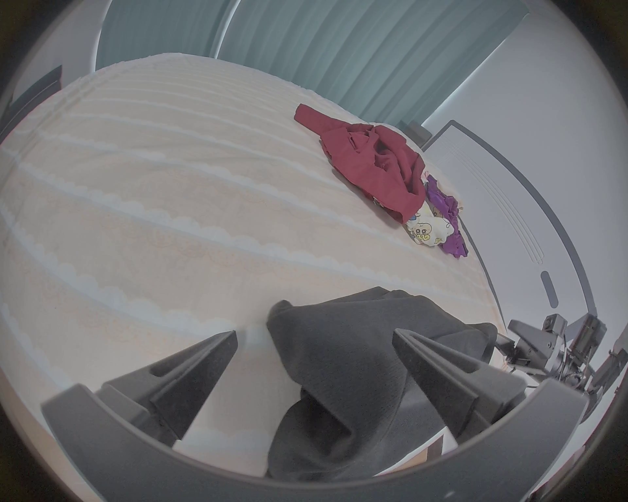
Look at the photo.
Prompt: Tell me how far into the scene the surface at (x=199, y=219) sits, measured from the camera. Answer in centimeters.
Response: about 13.4 cm

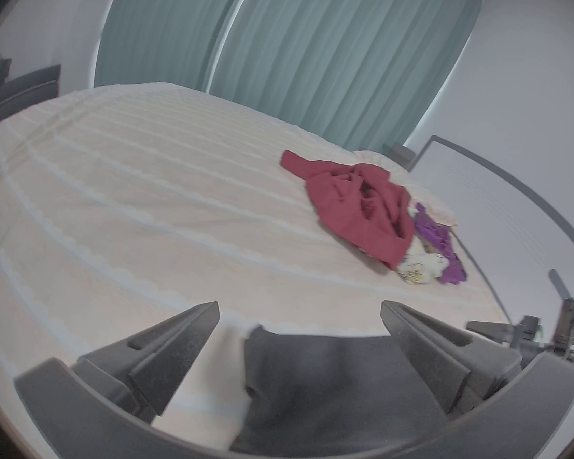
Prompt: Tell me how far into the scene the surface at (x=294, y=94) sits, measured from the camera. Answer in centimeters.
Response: about 116.2 cm

